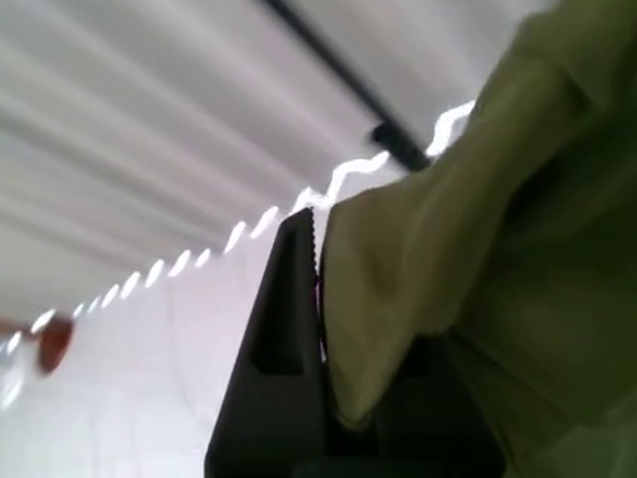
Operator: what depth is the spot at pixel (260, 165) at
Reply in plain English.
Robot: Somewhere near 1.52 metres.
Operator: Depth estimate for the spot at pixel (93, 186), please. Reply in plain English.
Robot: About 1.54 metres from the camera.
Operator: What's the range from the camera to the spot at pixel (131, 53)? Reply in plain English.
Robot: The depth is 1.12 metres.
